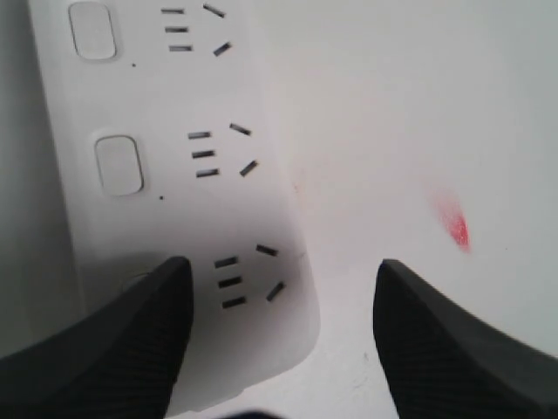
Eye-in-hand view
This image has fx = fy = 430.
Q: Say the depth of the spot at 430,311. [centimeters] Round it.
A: Depth: 9 centimeters.
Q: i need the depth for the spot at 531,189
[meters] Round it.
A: 0.24 meters or so.
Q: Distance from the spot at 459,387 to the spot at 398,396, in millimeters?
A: Around 36 millimeters.
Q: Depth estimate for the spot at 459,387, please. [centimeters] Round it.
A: I'd estimate 7 centimeters.
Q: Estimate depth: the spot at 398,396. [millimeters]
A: The spot at 398,396 sits about 102 millimeters away.
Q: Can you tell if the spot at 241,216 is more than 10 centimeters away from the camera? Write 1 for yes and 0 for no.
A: 1
